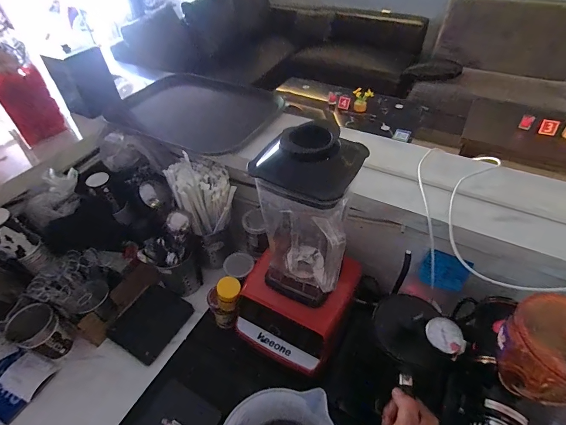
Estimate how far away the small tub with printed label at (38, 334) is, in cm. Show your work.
Edges: (6, 319), (73, 344)
Physical span ≈ 14.0 cm
Span in the image = √((73 - 6)² + (344 - 319)²) = 72 px
Focal length ≈ 320 px
Depth = focal length × physical span / span in the image = 320 × 14.0 / 72 = 62.2 cm
